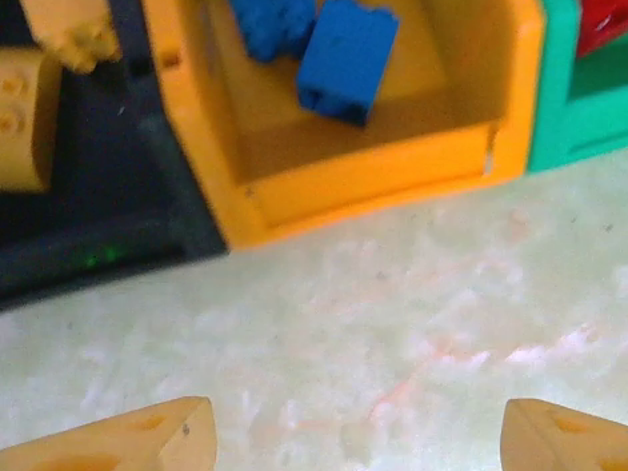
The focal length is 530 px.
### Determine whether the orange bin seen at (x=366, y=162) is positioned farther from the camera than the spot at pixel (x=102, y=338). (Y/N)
N

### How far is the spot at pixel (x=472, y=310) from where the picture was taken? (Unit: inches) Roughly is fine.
Around 9 inches.

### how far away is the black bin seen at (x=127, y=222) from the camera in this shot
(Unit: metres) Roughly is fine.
Approximately 0.19 metres.

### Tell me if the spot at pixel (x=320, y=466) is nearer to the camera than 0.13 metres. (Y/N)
N

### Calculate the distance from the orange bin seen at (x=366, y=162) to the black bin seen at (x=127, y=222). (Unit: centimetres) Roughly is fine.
Close to 9 centimetres.

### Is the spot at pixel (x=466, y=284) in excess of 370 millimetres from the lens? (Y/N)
N

